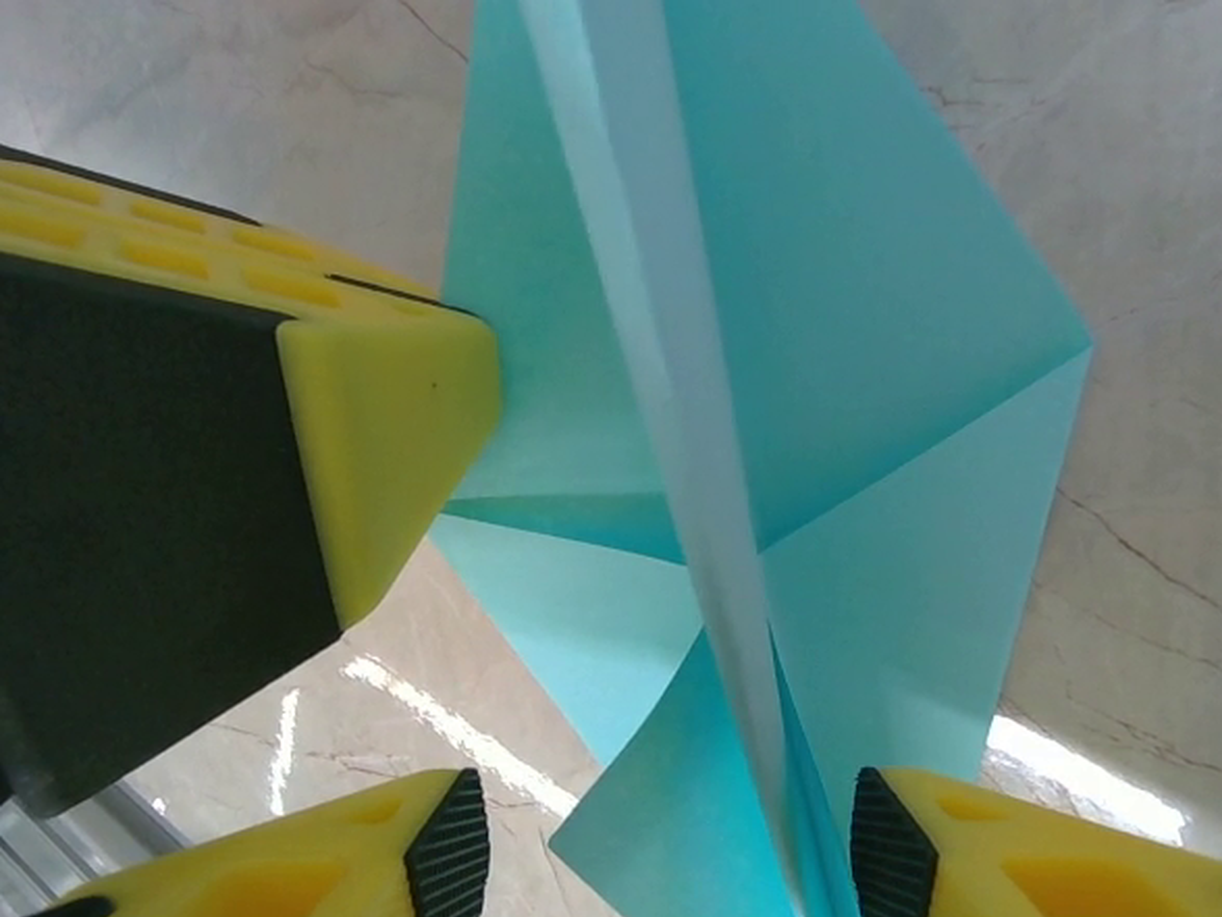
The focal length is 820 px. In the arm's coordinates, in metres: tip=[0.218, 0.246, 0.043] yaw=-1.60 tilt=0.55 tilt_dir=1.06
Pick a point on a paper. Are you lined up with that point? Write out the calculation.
Paper: at (898, 364)
Going straight down, the gripper lands at: (762, 709)
Offset right in the picture: about 0.016 m
Offset up in the picture: about 0.048 m
Picture right, in the arm's axes = (cos(yaw), sin(yaw)) = (cos(-1.60), sin(-1.60)) = (-0.029, -1.000)
Picture up, in the arm's axes = (-sin(yaw), cos(yaw)) = (1.000, -0.029)
Move = offset right * picture right + offset up * picture up = 0.016 * (-0.029, -1.000) + 0.048 * (1.000, -0.029) = (0.048, -0.017) m
New position = tip + move = (0.218, 0.246) + (0.048, -0.017) = (0.266, 0.229) m
Distance to move = sqrt(0.048^2 + (-0.017)^2) = 0.051 m
Lined up (within 0.02 m)? 0.051 >= 0.02, so no
